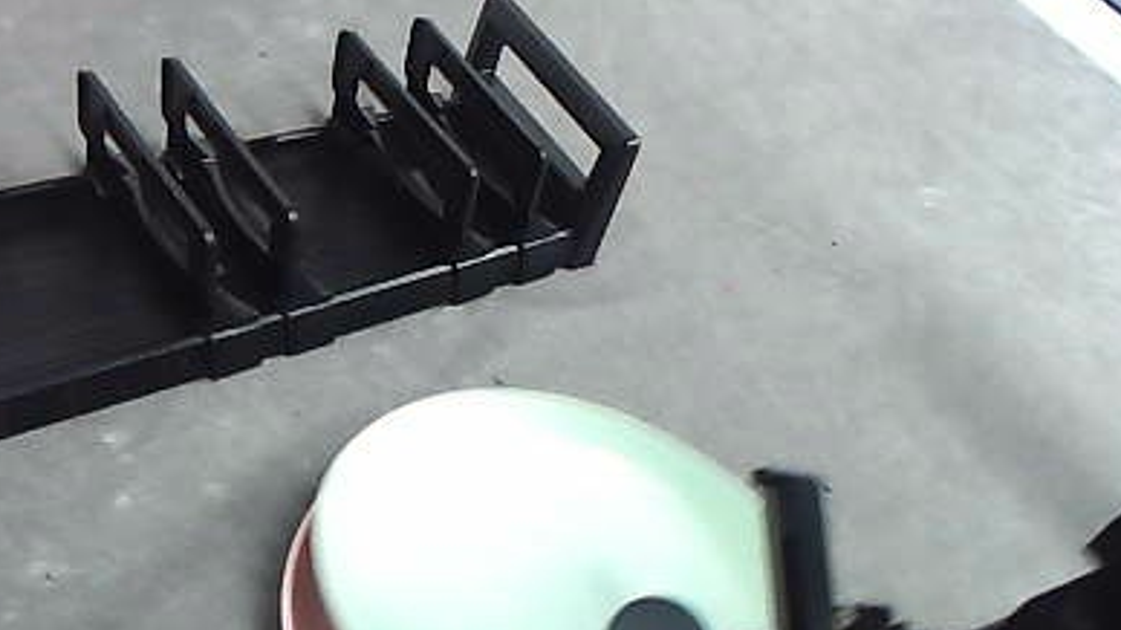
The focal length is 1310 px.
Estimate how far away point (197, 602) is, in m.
0.491
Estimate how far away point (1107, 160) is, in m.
0.900
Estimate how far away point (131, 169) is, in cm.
57.5
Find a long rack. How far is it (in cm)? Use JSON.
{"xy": [119, 284], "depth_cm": 56.6}
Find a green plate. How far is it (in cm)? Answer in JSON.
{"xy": [515, 573], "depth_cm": 49.8}
